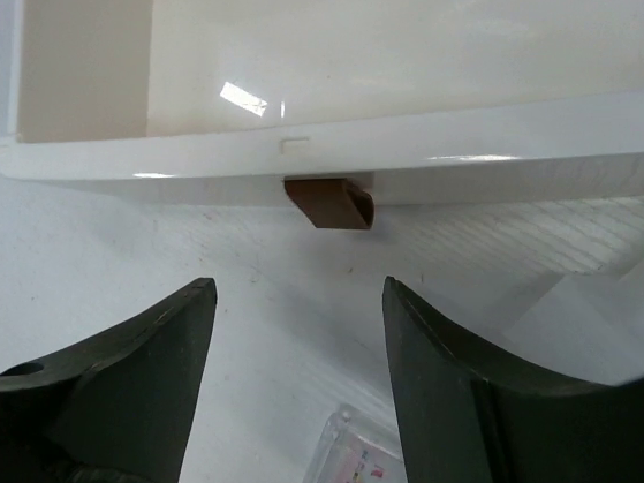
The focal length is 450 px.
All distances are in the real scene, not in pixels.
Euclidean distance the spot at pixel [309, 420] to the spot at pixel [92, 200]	0.17 meters
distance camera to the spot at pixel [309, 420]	0.20 meters
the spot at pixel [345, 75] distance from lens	0.20 meters
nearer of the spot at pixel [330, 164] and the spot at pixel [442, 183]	the spot at pixel [330, 164]
